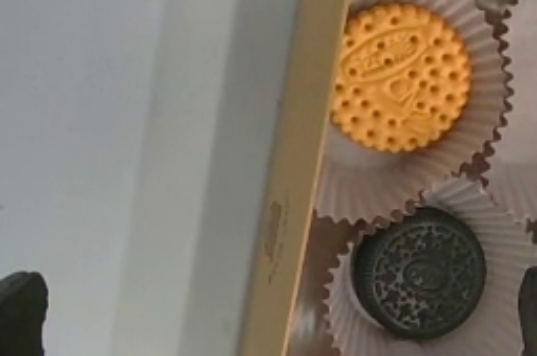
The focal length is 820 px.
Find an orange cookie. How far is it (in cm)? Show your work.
Position in the image: (401, 91)
Edge pixels: (391, 151), (416, 6)
Size in pixels = √((416 - 391)² + (151 - 6)²) = 147 px
Actual size ≈ 4.7 cm
Distance = focal length · actual size / size in pixels = 820 · 4.7 / 147 = 26.2 cm
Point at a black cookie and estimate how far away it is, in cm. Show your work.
Position in the image: (420, 269)
Edge pixels: (364, 307), (480, 249)
Size in pixels = √((480 - 364)² + (307 - 249)²) = 130 px
Actual size ≈ 4.5 cm
Distance = focal length · actual size / size in pixels = 820 · 4.5 / 130 = 28.4 cm
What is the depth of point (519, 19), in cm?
26.3
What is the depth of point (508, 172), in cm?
27.6
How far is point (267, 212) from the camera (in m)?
0.28
